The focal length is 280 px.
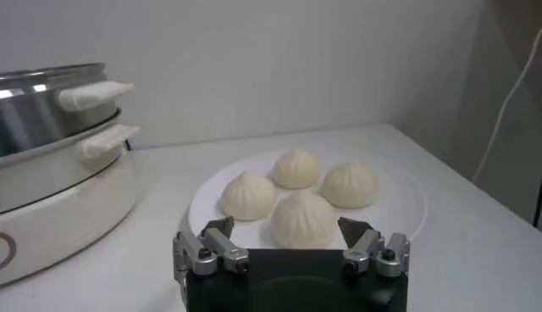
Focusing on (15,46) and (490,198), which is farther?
(15,46)

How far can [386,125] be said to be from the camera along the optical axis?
2.280ft

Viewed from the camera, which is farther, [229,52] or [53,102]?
[229,52]

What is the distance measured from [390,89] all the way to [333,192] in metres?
0.393

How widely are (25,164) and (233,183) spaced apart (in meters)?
0.228

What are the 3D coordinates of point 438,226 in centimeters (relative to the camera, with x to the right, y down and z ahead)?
(20.8, 8.8, 34.9)

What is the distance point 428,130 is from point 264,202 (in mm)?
529

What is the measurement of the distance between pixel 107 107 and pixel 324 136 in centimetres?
46.1

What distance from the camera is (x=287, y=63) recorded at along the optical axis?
628 millimetres

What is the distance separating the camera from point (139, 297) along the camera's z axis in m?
0.291

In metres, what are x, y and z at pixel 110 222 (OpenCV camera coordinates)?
(-0.226, 0.090, 0.381)

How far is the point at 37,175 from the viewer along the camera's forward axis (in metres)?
0.299

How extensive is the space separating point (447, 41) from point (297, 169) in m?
0.482

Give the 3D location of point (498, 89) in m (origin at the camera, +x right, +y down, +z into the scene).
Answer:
(0.534, -0.161, 0.654)

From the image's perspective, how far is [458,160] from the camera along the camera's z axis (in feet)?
2.386

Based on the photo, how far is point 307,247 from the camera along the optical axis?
0.990 feet

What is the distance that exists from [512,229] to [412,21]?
462 millimetres

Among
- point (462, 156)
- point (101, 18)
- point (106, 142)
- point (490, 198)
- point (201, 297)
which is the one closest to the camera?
point (201, 297)

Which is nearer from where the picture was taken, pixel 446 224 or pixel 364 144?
pixel 446 224

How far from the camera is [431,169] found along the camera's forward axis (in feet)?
1.603

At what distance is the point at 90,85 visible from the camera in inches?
13.08

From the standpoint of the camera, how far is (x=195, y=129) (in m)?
0.689

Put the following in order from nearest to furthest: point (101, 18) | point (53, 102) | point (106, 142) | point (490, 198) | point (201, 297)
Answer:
point (201, 297), point (53, 102), point (106, 142), point (490, 198), point (101, 18)
